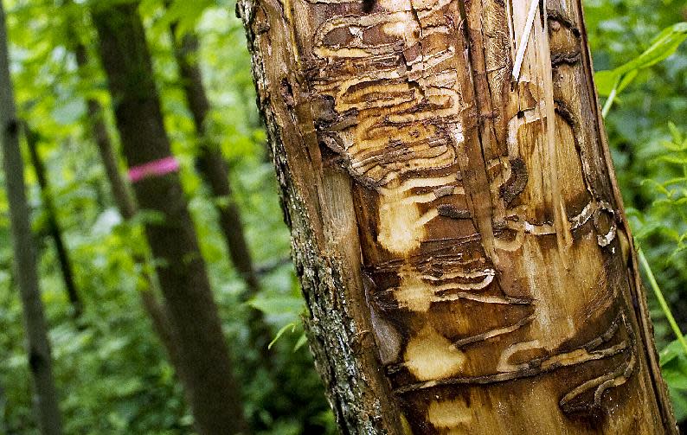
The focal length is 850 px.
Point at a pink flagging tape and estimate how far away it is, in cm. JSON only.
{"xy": [154, 169], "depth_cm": 363.7}
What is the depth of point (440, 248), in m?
1.816
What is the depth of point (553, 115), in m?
1.795
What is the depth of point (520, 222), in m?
1.806
